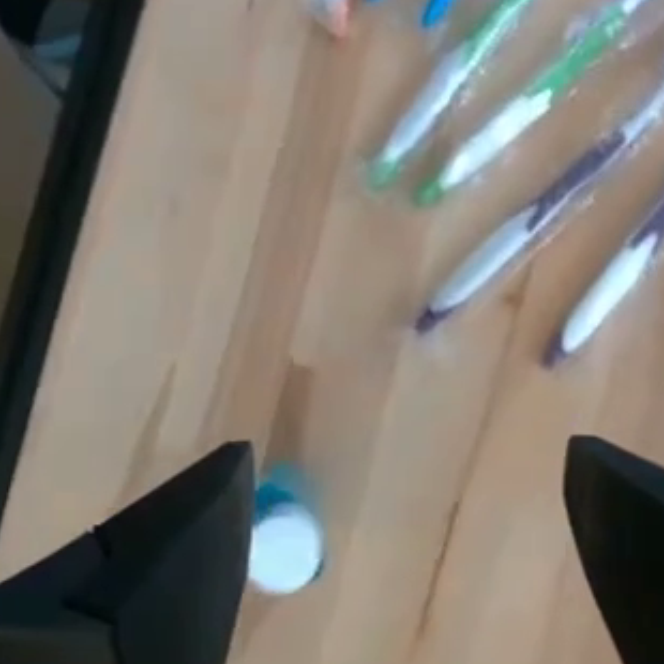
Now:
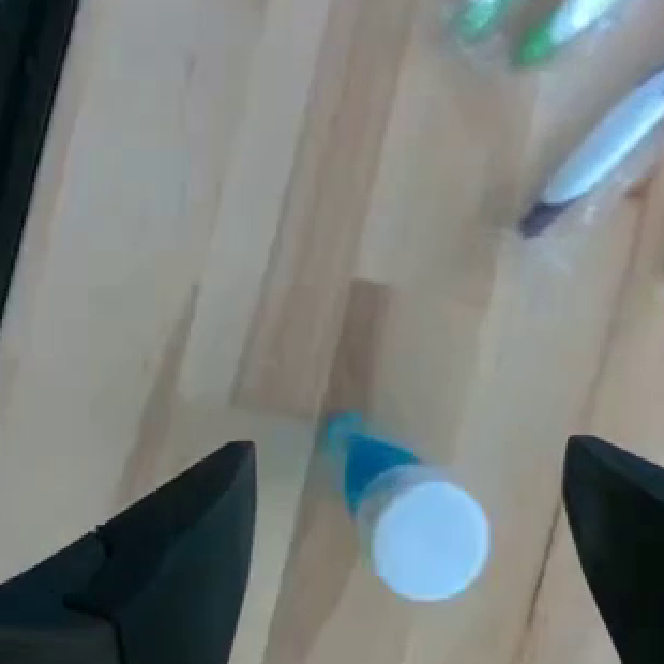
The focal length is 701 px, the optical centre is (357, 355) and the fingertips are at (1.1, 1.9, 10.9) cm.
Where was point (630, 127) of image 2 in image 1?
[498, 252]
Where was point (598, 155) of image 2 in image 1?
[473, 274]
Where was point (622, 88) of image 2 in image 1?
[495, 223]
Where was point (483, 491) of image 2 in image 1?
[386, 528]
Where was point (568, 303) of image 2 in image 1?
[453, 384]
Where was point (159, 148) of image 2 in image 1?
[150, 266]
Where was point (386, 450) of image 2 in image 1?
[311, 495]
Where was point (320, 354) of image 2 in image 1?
[263, 416]
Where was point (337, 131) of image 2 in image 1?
[278, 256]
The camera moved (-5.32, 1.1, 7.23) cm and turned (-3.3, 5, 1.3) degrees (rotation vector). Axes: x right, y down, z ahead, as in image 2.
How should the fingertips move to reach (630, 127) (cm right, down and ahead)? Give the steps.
Match in image 1: (498, 252)
Lens distortion: small
Corrected for the turn = (498, 252) rotated by (3.3, -5, -1.3) degrees = (434, 210)
Shift in x = 434 − 630 = -196 px
Pixels from centre = 434 − 357 = 77 px
Depth = (focal length × move right − pixels from centre × move ahead) ÷ shift = (701 × (-5.32) − 77 × 7.23) ÷ (-196) = (-3729.32 − 556.71) ÷ (-196) = -4286.03 ÷ (-196) = 21.9 cm
Right of the camera = (x − centre x) × depth ÷ focal length = (630 − 357) × 21.9 ÷ 701 = 8.5 cm
Down from the camera = (y − centre y) × depth ÷ focal length = (127 − 355) × 21.9 ÷ 701 = -7.1 cm
From the fingertips = (right, down, depth) − fingertips = (8.5, -7.1, 21.9) − (1.1, 1.9, 10.9) = (7.4, -9.0, 11.0) cm
Is that point where the fingertips would close? no
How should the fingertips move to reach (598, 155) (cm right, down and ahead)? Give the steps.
Match in image 1: (473, 274)
Lens distortion: small
Corrected for the turn = (473, 274) rotated by (3.3, -5, -1.3) degrees = (409, 232)
Shift in x = 409 − 598 = -189 px
Pixels from centre = 409 − 357 = 52 px
Depth = (focal length × move right − pixels from centre × move ahead) ÷ shift = (701 × (-5.32) − 52 × 7.23) ÷ (-189) = (-3729.32 − 375.96) ÷ (-189) = -4105.28 ÷ (-189) = 21.7 cm
Right of the camera = (x − centre x) × depth ÷ focal length = (598 − 357) × 21.7 ÷ 701 = 7.5 cm
Down from the camera = (y − centre y) × depth ÷ focal length = (155 − 355) × 21.7 ÷ 701 = -6.2 cm
From the fingertips = (right, down, depth) − fingertips = (7.5, -6.2, 21.7) − (1.1, 1.9, 10.9) = (6.4, -8.1, 10.8) cm
Is that point where the fingertips would close? no
